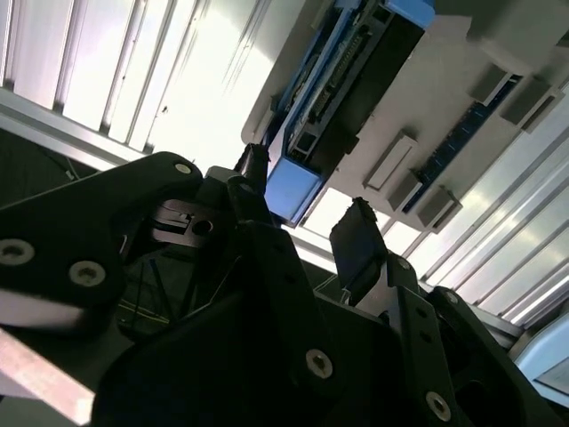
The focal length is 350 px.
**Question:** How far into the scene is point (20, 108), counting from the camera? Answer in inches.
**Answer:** 11.7

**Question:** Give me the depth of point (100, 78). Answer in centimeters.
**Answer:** 28.5

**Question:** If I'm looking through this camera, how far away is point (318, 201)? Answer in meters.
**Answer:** 0.344

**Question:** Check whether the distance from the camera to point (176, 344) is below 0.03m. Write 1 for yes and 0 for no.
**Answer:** 0

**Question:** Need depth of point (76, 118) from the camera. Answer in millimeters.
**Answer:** 301

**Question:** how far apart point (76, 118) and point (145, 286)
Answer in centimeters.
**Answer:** 118.3

